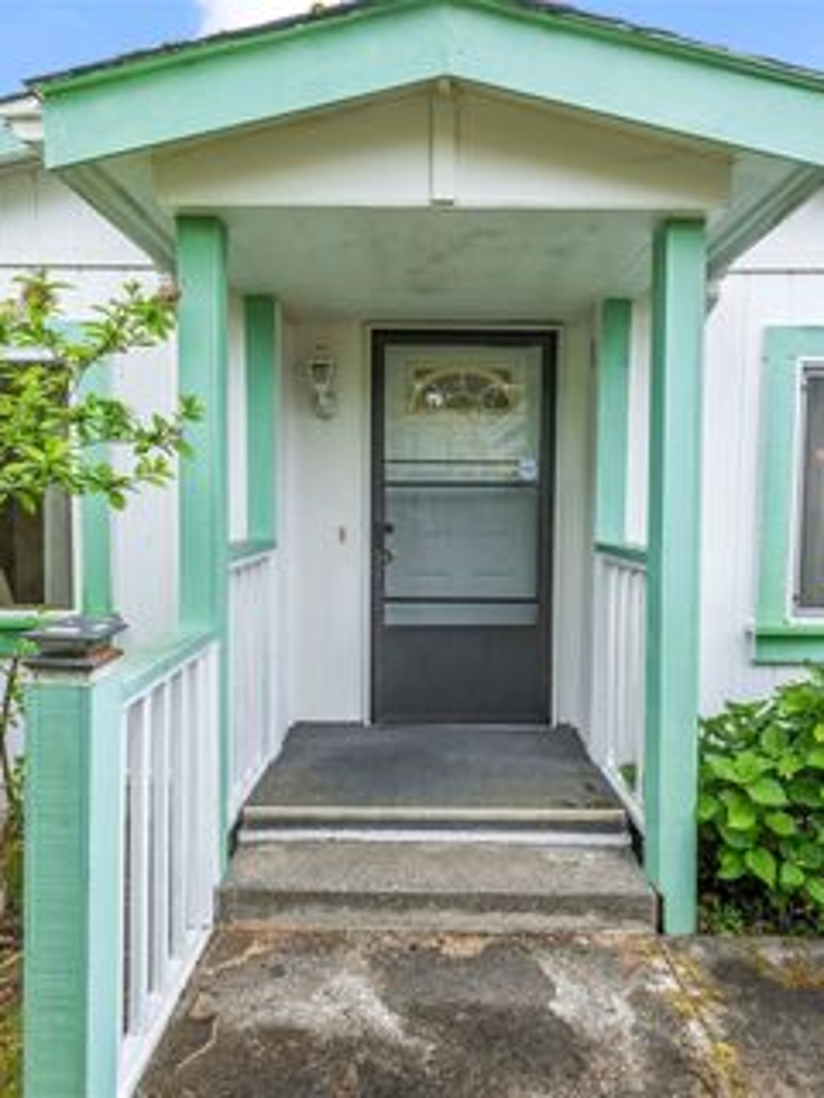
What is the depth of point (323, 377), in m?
4.215
